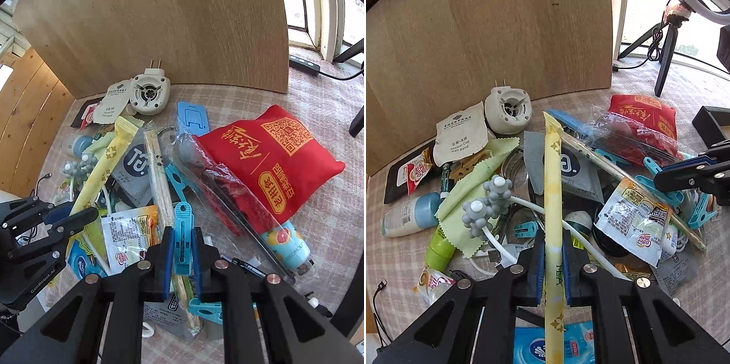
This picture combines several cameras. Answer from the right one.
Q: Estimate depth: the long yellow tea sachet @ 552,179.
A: 121 mm
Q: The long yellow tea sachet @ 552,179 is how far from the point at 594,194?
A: 49 mm
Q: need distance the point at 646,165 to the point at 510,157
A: 139 mm
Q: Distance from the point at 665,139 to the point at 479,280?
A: 255 mm
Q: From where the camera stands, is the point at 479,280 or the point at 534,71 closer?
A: the point at 479,280
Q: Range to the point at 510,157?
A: 185 mm
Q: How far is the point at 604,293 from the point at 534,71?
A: 259 mm
